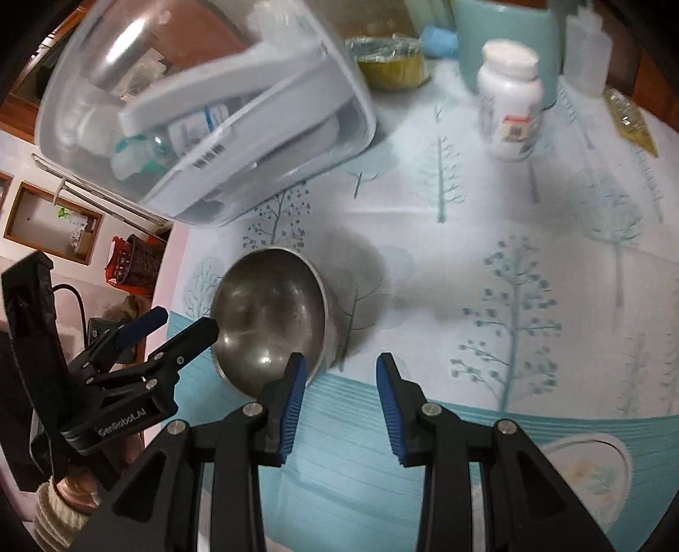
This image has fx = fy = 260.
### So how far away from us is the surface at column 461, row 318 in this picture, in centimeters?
The surface at column 461, row 318 is at a depth of 17 cm.

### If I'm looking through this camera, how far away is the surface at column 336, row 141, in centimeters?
The surface at column 336, row 141 sits 21 cm from the camera.

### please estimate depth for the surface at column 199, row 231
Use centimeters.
The scene depth at the surface at column 199, row 231 is 32 cm.

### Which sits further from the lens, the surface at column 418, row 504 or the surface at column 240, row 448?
Comparing the surface at column 418, row 504 and the surface at column 240, row 448, the more distant object is the surface at column 418, row 504.

